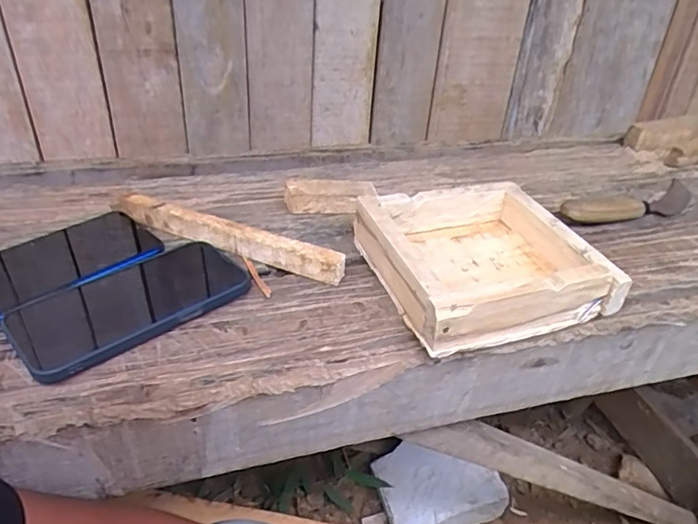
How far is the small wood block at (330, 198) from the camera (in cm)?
49.3
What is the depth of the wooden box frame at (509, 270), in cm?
40.5
